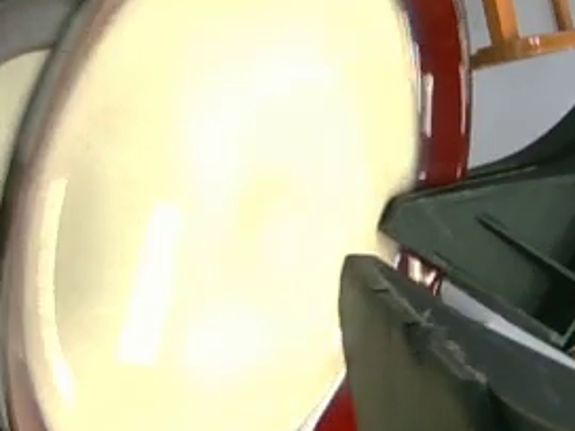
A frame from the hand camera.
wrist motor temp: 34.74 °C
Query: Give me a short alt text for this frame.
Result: Gripper at a red-rimmed cream plate
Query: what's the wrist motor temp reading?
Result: The wrist motor temperature reads 34.74 °C.
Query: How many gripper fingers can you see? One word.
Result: Two
Query: Between the spot at (36, 53) and the spot at (242, 391), which is nearer the lens?
Result: The spot at (242, 391)
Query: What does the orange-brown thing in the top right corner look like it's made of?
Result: It looks like it's made of wood.
Query: Depth reading at the dark-red-rimmed plate at (231, 184)?
Result: Around 233 mm
Query: distance camera the spot at (351, 372)
Result: Around 141 mm
